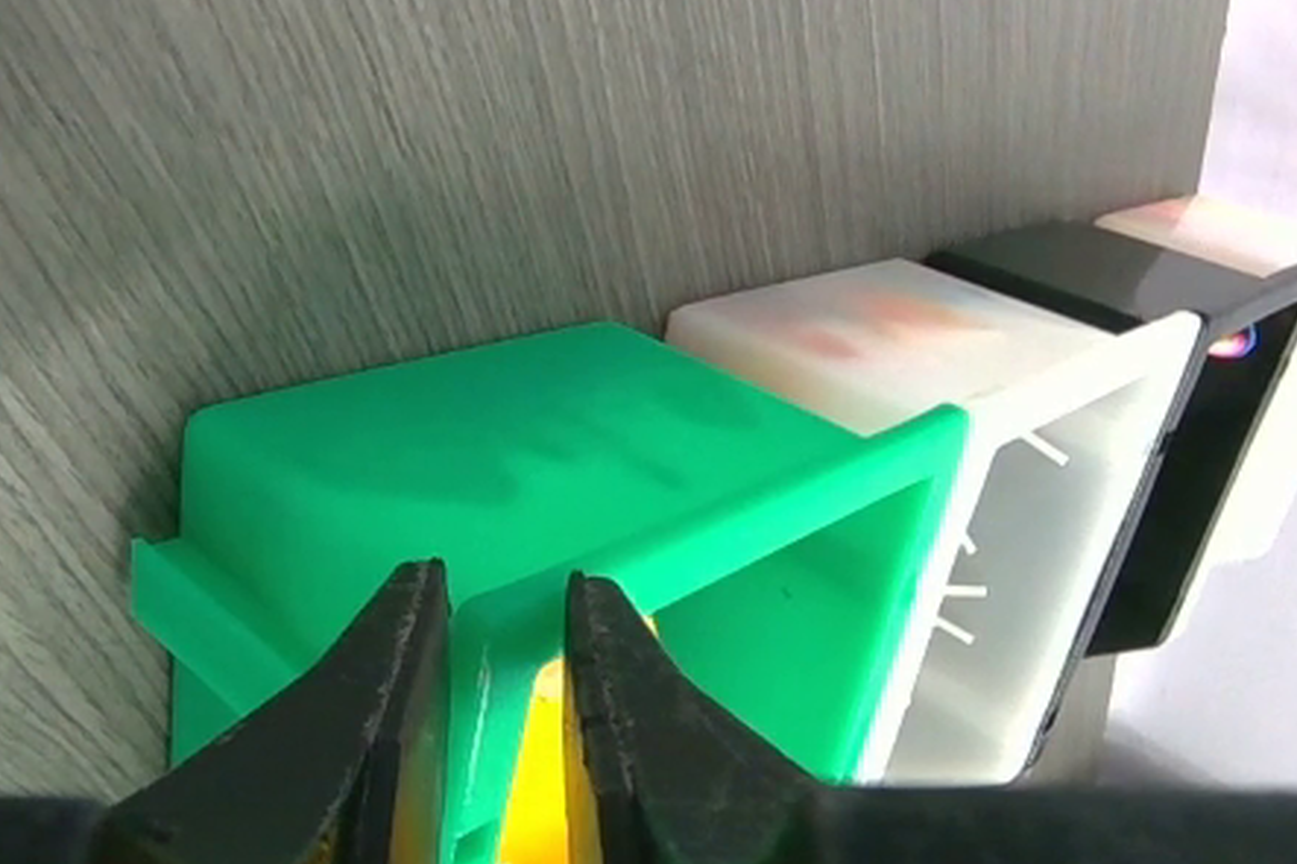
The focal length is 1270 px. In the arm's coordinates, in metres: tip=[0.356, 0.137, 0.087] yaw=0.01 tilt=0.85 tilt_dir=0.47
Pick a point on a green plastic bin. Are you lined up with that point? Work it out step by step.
Green plastic bin: at (531, 458)
Going straight down, the gripper lands at: (488, 582)
Offset right in the image ≈ 0.035 m
Offset up in the image ≈ -0.009 m (as if seen from straight overhead; perspective puts the point's pixel above the landing spot)
Image right, in the arm's axes = (cos(yaw), sin(yaw)) = (cos(0.01), sin(0.01)) = (1.000, 0.010)
Image up, in the arm's axes = (-sin(yaw), cos(yaw)) = (-0.010, 1.000)
Move = offset right × image right + offset up × image up = 0.035 × (1.000, 0.010) + (-0.009) × (-0.010, 1.000) = (0.035, -0.009) m
Goal = tip + move = (0.356, 0.137) + (0.035, -0.009) = (0.391, 0.128) m
Length of the move = √(0.035² + (-0.009)²) = 0.036 m
Lined up (within 0.02 m)? 0.036 ≥ 0.02, so no
